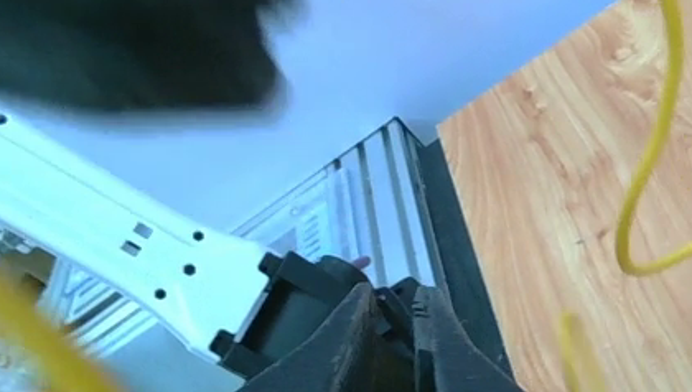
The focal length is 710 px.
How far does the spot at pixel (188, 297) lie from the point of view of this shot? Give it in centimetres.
Maybe 36.8 cm.

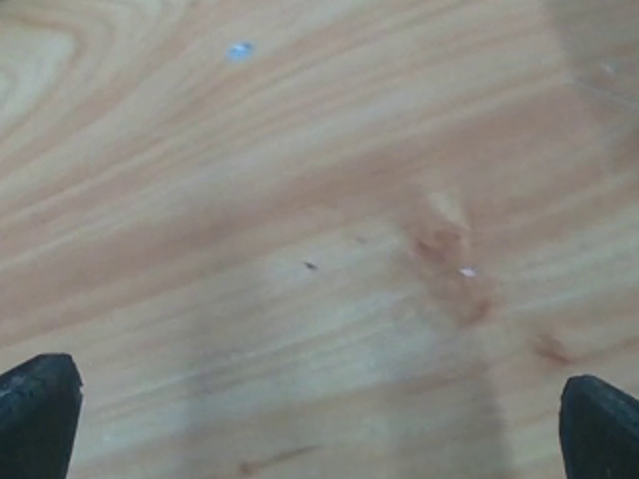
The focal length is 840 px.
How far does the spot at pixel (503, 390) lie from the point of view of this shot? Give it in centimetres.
Maybe 18.8 cm.

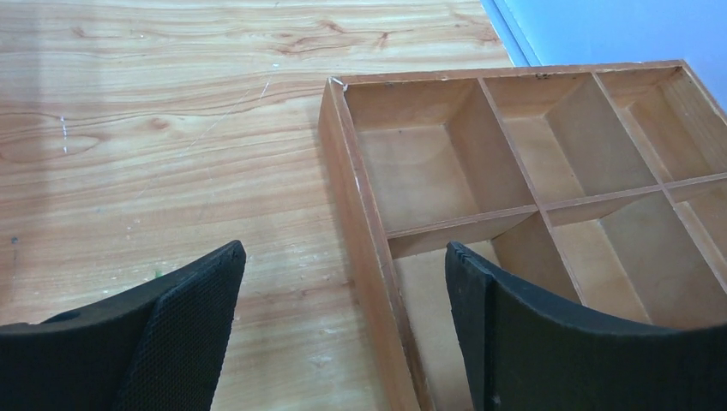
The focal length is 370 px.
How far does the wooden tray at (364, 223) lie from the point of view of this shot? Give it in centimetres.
Maybe 16.3 cm.

